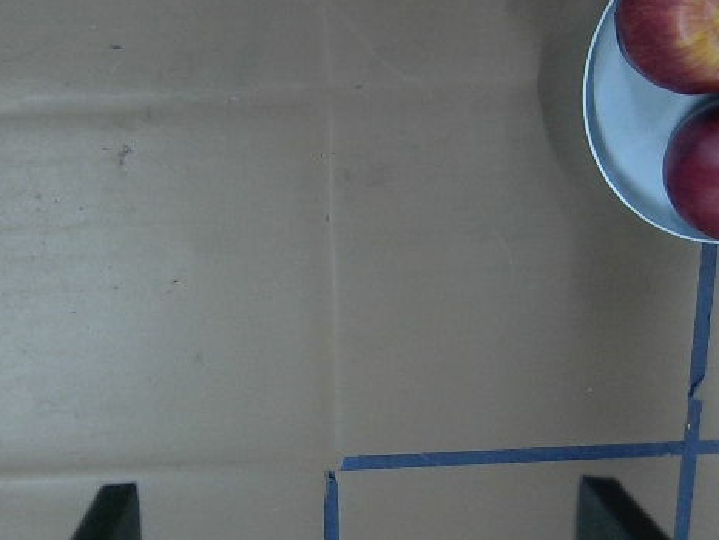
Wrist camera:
Q1. How far laterally do the gripper fingers have to travel to be aligned with the apple located at 704,11?
A1. 0.175 m right

Q2. How far in the gripper's pointing direction does the apple located at 704,11 lie beyond the fingertips?
A2. Roughly 0.191 m

